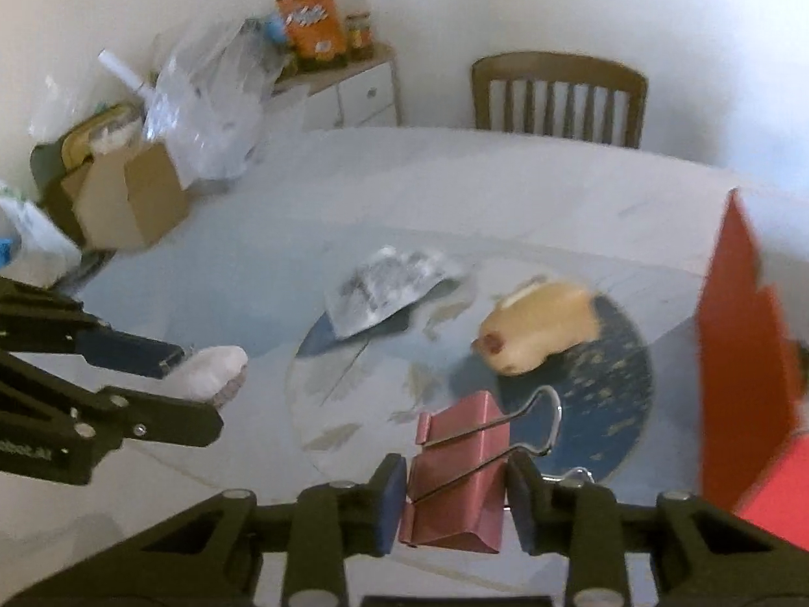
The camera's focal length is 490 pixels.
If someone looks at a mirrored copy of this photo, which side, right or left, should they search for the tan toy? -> left
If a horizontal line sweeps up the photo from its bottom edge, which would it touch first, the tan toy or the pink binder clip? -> the pink binder clip
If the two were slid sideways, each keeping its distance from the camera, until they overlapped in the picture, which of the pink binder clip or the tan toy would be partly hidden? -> the tan toy
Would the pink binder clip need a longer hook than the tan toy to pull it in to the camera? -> no
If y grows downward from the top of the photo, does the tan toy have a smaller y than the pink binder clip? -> yes
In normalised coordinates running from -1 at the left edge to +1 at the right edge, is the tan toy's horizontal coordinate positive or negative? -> positive
